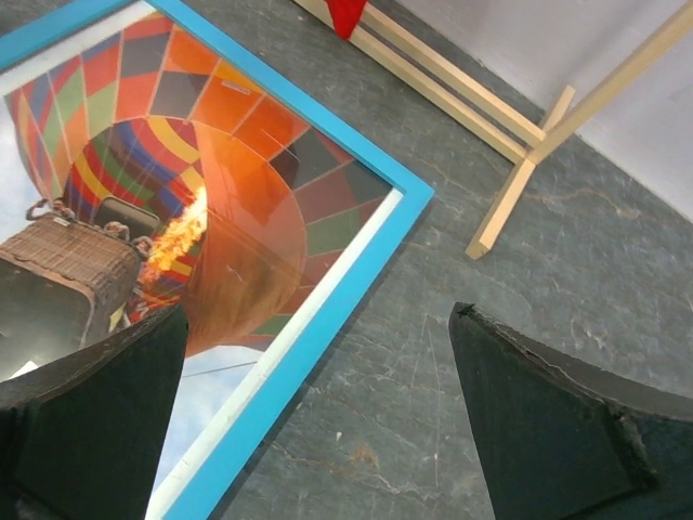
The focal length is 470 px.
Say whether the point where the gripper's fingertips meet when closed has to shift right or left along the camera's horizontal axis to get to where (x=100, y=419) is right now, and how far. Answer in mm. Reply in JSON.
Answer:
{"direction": "left", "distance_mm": 39}

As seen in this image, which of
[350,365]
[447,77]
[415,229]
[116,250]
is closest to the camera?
[116,250]

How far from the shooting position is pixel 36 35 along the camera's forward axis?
352mm

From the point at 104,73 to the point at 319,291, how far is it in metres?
0.25

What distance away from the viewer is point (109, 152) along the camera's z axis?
0.34 meters

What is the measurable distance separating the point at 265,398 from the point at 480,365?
0.20m

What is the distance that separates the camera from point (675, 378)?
434mm

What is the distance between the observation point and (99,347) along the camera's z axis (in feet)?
0.34

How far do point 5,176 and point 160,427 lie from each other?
0.28 m

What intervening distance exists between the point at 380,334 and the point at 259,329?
9.5 centimetres

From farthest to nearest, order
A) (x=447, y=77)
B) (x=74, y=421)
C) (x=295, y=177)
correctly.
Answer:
1. (x=447, y=77)
2. (x=295, y=177)
3. (x=74, y=421)

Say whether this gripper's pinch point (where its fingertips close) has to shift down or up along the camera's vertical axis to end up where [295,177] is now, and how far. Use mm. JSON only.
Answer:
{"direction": "up", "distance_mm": 85}

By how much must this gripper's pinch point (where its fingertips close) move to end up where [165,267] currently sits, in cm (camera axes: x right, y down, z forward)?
(-11.5, -1.2, 16.4)

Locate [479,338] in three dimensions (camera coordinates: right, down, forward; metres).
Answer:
(0.035, 0.021, 0.125)

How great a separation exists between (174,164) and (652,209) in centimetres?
50.0

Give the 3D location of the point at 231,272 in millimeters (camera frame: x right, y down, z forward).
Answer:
(-82, 9, 327)

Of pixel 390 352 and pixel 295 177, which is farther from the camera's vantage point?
pixel 295 177

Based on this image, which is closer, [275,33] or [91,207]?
[91,207]

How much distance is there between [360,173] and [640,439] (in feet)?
1.16

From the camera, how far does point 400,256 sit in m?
0.39

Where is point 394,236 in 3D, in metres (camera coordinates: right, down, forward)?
(0.038, -0.019, 0.382)

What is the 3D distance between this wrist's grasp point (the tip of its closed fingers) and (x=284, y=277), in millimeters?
192

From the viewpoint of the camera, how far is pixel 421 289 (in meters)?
0.39

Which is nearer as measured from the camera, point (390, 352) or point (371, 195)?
point (390, 352)

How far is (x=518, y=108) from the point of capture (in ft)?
1.75

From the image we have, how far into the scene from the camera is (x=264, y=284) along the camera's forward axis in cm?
33.1

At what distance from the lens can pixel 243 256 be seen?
0.34 metres
